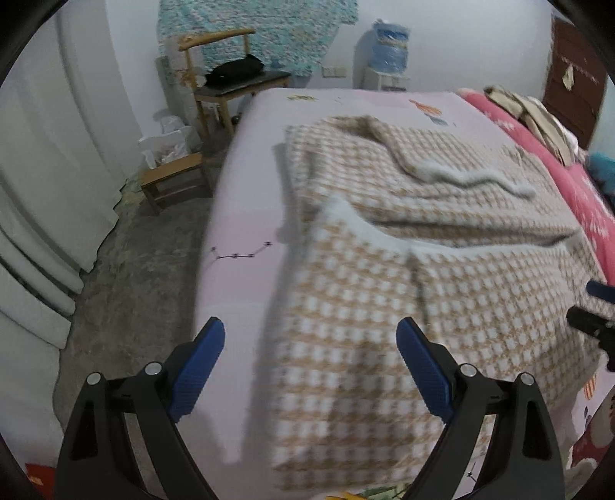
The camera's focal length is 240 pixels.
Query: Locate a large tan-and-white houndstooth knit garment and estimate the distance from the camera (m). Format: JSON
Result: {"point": [422, 292], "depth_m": 0.14}
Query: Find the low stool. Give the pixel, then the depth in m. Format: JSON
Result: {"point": [173, 184], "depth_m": 0.88}
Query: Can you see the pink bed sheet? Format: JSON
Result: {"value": true}
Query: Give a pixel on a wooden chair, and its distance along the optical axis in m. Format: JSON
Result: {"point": [222, 91], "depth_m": 0.74}
